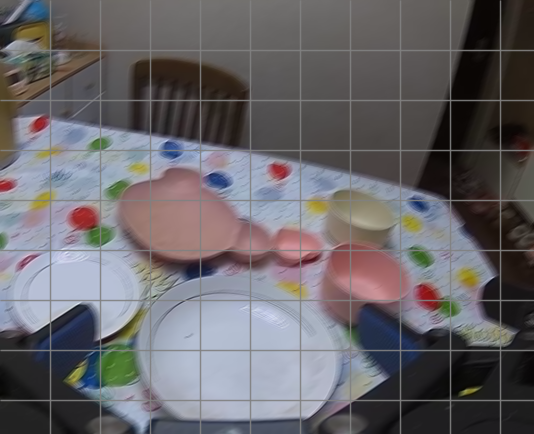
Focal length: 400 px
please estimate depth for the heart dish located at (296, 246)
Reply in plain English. The camera sees the heart dish located at (296, 246) at a depth of 570 millimeters.
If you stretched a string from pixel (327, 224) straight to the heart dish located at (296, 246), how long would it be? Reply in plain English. Straight-line distance, pixel (327, 224) to the heart dish located at (296, 246): 62 millimeters.
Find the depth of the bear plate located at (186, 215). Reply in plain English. The depth at the bear plate located at (186, 215) is 581 millimeters.
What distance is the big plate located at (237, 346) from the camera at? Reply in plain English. The depth at the big plate located at (237, 346) is 404 millimeters.
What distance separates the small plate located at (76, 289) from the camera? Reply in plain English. In this image, the depth of the small plate located at (76, 289) is roughly 414 millimeters.
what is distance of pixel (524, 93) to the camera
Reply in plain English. Pixel (524, 93) has a depth from the camera of 2613 millimeters.
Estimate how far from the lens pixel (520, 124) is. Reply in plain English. Along the camera's viewing axis, pixel (520, 124) is 2705 millimeters out.
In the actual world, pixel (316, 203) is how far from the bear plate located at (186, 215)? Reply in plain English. The distance of pixel (316, 203) from the bear plate located at (186, 215) is about 230 millimeters.
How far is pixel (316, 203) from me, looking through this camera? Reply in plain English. Pixel (316, 203) lies at roughly 692 millimeters from the camera.
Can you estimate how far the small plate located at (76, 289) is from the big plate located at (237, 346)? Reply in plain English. A string stretched from the big plate located at (237, 346) to the small plate located at (76, 289) would measure 193 millimeters.
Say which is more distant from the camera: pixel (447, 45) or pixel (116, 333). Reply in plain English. Ranking pixel (447, 45) and pixel (116, 333) by depth, the farther comes out as pixel (447, 45).
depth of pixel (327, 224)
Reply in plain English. Along the camera's viewing axis, pixel (327, 224) is 595 millimeters out.
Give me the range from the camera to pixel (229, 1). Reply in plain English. Seen from the camera, pixel (229, 1) lies at a depth of 1192 millimeters.
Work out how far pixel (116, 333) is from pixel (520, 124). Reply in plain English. The distance separating pixel (116, 333) and pixel (520, 124) is roughly 3303 millimeters.
